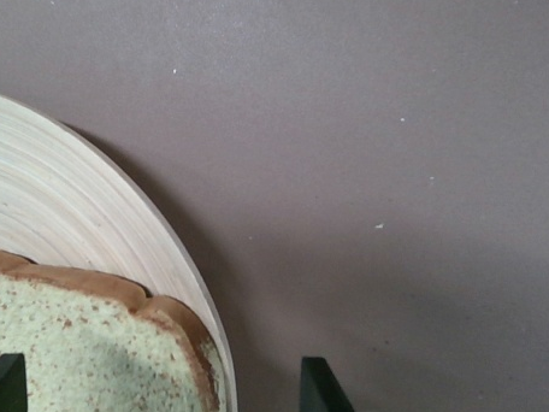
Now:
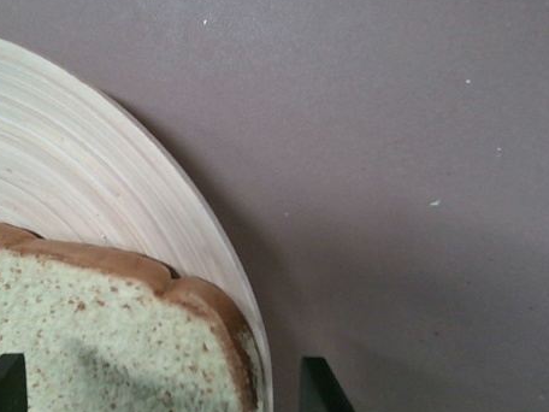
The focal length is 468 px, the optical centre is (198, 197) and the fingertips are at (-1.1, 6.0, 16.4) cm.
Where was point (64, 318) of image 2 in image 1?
[53, 334]
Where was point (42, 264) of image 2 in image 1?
[34, 287]
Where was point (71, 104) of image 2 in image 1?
[56, 148]
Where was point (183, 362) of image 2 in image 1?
[155, 370]
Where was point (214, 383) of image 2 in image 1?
[181, 388]
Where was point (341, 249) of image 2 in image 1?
[298, 268]
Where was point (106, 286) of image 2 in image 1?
[88, 305]
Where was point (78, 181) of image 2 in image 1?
[65, 213]
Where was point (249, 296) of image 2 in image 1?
[212, 312]
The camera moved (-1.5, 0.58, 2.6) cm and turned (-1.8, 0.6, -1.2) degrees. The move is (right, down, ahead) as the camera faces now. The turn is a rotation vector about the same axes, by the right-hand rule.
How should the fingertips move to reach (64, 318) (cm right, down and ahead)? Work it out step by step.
Match in image 1: (53, 334)
Lens distortion: small
With the camera's turn undone = (53, 334) rotated by (1.8, -0.6, 1.2) degrees = (46, 316)
Parallax in x = 46 − 64 = -18 px
Pixels from centre = 46 − 198 = -152 px
Depth = (focal length × move right − pixels from centre × move ahead) / parallax = (468 × (-1.5) − (-152) × 2.6) / (-18) = (-702 − (-395.2)) / (-18) = -306.8 / (-18) = 17.0 cm
Right of the camera = (x − centre x) × depth / focal length = (64 − 198) × 17.0 / 468 = -4.9 cm
Down from the camera = (y − centre y) × depth / focal length = (318 − 197) × 17.0 / 468 = 4.4 cm
From the fingertips = (right, down, depth) − fingertips = (-4.9, 4.4, 17.0) − (-1.1, 6.0, 16.4) = (-3.8, -1.6, 0.6) cm
Between the fingers? maybe
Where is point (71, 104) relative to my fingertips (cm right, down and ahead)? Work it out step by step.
Match in image 1: (56, 148)
Lens distortion: small
With the camera's turn undone = (56, 148) rotated by (1.8, -0.6, 1.2) degrees = (51, 130)
Parallax in y = 130 − 104 = 26 px
Pixels from centre = 130 − 197 = -67 px
Depth = (focal length × move down − pixels from centre × move ahead) / parallax = (468 × 0.58 − (-67) × 2.6) / 26 = (271.44 − (-174.2)) / 26 = 445.64 / 26 = 17.1 cm
Right of the camera = (x − centre x) × depth / focal length = (71 − 198) × 17.1 / 468 = -4.6 cm
Down from the camera = (y − centre y) × depth / focal length = (104 − 197) × 17.1 / 468 = -3.4 cm
From the fingertips = (right, down, depth) − fingertips = (-4.6, -3.4, 17.1) − (-1.1, 6.0, 16.4) = (-3.5, -9.4, 0.7) cm
Between the fingers? no
